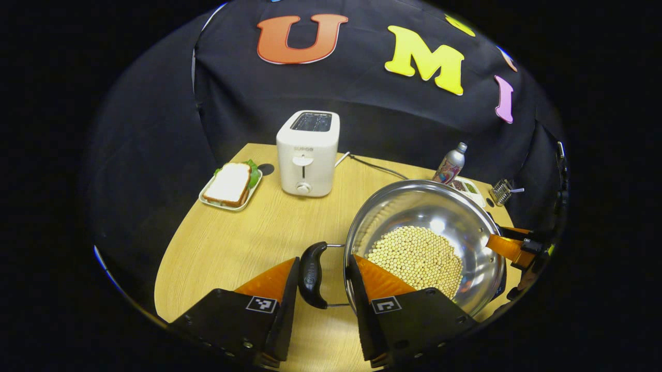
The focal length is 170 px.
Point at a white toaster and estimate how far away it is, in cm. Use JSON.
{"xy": [307, 152], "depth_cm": 29.1}
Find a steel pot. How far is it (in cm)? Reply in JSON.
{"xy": [439, 206], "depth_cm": 23.1}
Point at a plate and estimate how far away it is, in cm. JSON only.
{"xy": [223, 206], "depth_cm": 31.6}
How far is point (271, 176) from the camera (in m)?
0.426
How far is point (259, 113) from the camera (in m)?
0.524
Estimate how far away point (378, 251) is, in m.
0.213
